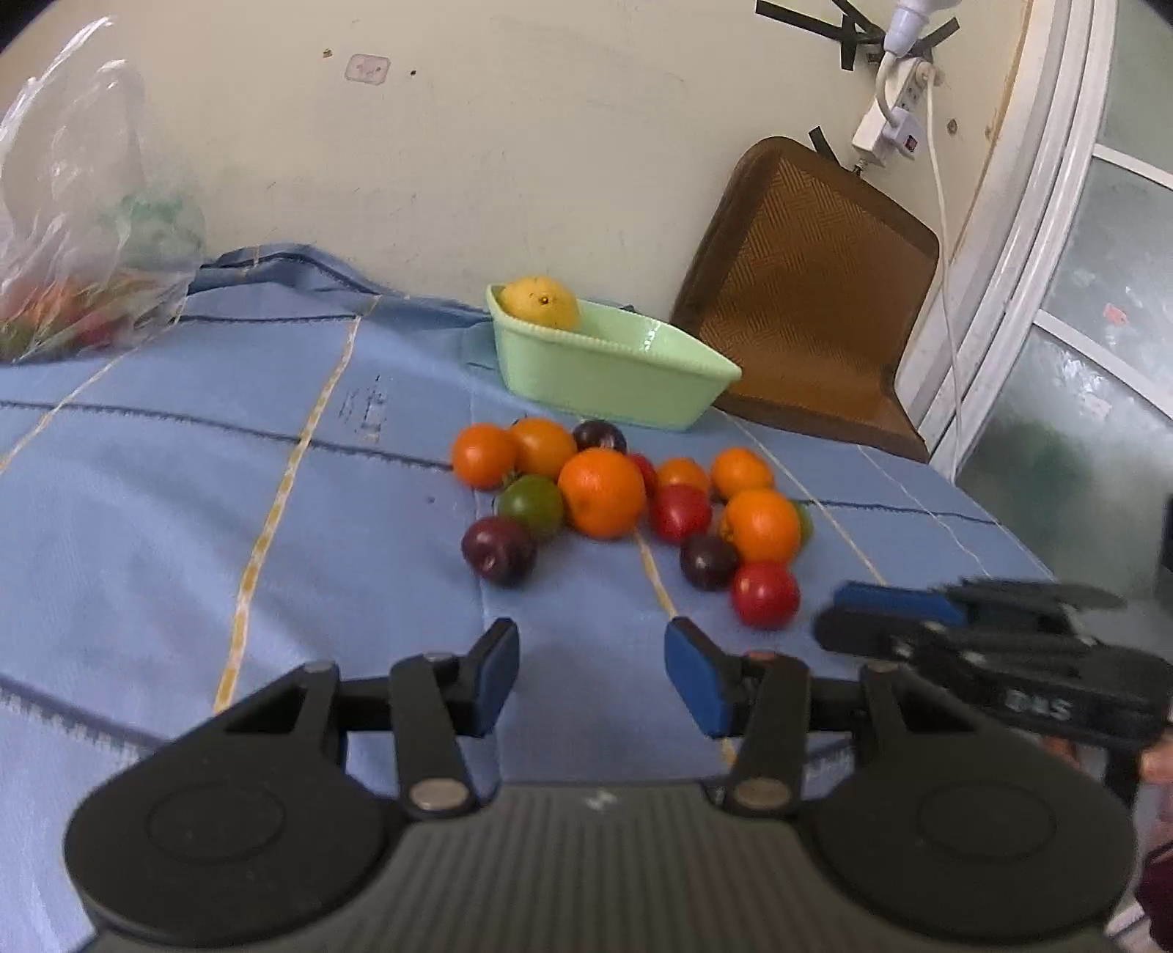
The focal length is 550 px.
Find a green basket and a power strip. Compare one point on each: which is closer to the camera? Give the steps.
Green basket: pixel (608, 366), depth ≈ 32.3 cm
Power strip: pixel (891, 117), depth ≈ 38.4 cm
Depths: 32.3 < 38.4
Closer: green basket
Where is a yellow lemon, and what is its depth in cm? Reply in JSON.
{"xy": [542, 300], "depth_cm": 39.1}
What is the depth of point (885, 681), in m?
0.086
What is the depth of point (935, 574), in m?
0.321
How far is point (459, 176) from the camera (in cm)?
39.1
